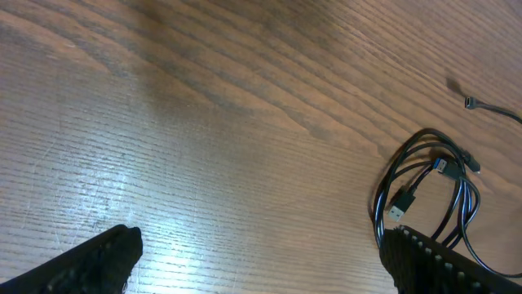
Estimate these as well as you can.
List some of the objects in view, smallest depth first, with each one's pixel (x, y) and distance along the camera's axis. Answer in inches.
1. black USB cable: [471, 102]; 11.4 in
2. black USB cable: [466, 198]; 12.5 in

